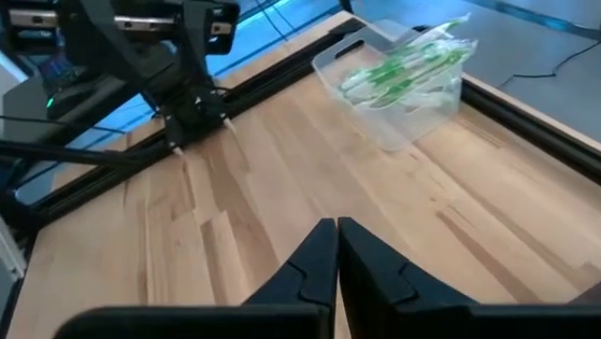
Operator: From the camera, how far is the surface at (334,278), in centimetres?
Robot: around 6.7 cm
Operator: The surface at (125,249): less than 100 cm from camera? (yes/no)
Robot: yes
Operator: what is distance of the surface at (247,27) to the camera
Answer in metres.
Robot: around 3.531 m
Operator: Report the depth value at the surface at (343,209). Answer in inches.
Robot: around 16.9 in
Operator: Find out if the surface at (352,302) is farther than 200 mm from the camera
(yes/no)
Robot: no
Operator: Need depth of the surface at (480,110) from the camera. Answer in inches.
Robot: around 17.6 in
